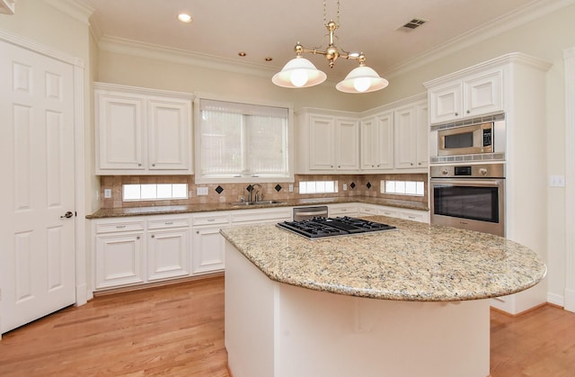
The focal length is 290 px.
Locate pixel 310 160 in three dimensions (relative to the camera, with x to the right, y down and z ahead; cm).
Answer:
(36, -43, 446)

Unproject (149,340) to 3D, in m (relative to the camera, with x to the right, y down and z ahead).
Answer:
(-1.08, 1.19, 2.25)

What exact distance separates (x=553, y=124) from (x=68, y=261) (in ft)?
16.1

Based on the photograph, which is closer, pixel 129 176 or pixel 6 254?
pixel 6 254

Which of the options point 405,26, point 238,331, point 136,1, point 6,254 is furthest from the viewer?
point 405,26

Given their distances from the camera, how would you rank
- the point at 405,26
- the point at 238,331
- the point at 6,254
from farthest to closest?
the point at 405,26, the point at 6,254, the point at 238,331

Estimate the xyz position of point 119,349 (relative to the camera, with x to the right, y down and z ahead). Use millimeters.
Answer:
(-1249, 1199, 2135)

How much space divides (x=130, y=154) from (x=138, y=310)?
174 centimetres

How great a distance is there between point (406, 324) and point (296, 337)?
23.4 inches

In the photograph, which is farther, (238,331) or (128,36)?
(128,36)

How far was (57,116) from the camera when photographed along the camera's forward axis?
8.79 ft

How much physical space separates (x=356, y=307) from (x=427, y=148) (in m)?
2.91

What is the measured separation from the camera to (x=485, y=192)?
2773 millimetres

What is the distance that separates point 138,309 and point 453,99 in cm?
386

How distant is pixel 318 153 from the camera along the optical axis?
14.8ft

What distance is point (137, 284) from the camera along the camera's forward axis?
10.6ft

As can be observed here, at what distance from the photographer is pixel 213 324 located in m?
2.49

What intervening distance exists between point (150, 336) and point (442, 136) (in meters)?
3.44

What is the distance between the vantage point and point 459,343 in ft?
5.13

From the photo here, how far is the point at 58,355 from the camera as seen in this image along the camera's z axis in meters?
2.06

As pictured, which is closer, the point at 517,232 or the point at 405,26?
the point at 517,232

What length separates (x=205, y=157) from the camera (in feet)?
13.2

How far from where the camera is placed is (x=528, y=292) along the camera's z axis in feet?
8.78
